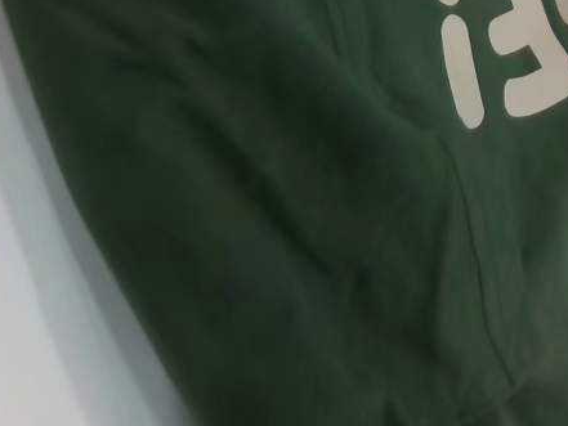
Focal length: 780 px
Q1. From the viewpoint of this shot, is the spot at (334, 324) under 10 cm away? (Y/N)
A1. N

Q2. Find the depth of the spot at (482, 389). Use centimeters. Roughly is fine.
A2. 21 cm.

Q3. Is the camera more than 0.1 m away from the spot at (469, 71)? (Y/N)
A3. Y

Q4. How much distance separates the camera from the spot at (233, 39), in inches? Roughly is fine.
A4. 7 in from the camera.

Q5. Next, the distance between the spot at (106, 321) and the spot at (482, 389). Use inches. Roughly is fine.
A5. The distance is about 4 in.

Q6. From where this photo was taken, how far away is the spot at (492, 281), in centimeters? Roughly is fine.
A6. Somewhere near 22 cm.

